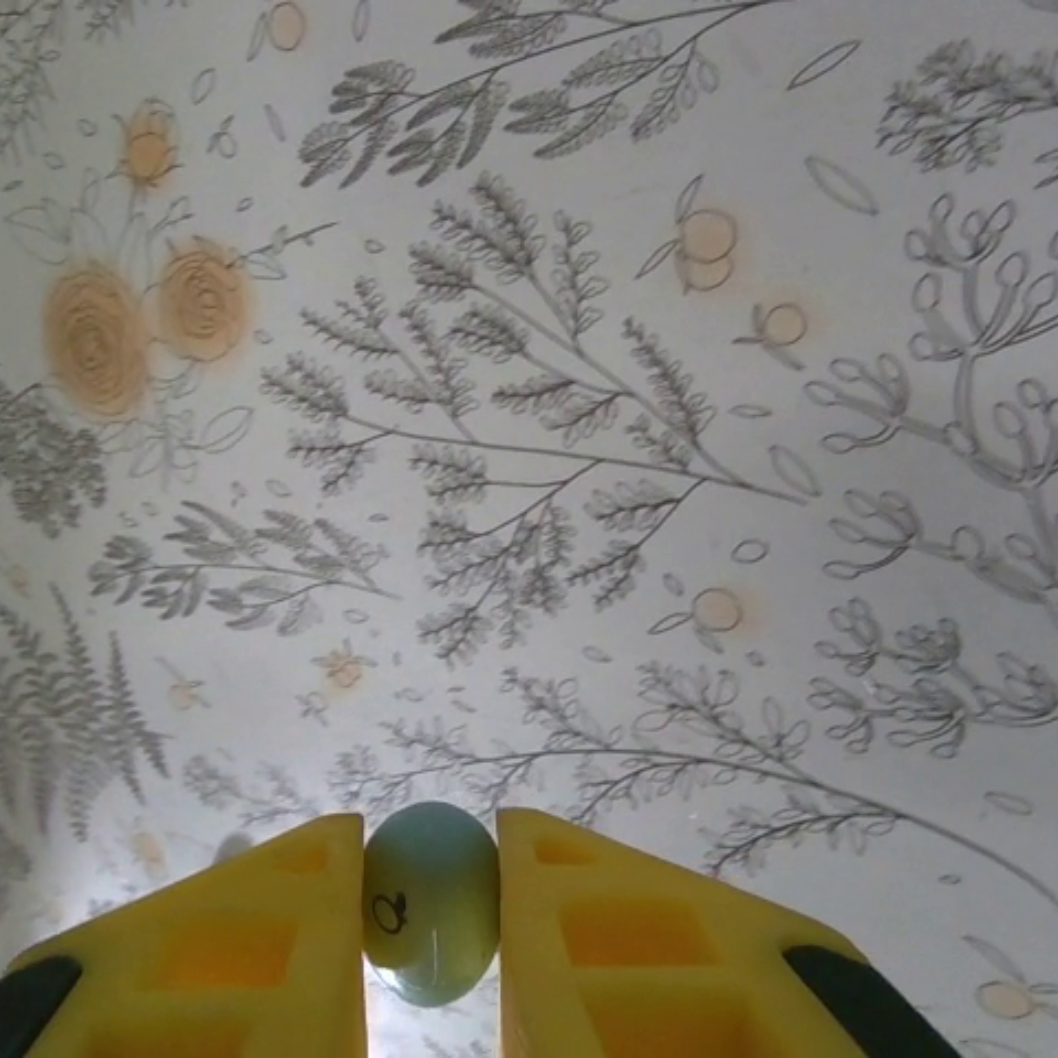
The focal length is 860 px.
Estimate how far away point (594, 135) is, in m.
0.155
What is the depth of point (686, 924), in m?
0.069
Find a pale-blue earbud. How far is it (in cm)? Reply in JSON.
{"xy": [430, 893], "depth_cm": 8.4}
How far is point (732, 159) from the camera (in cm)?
14.4
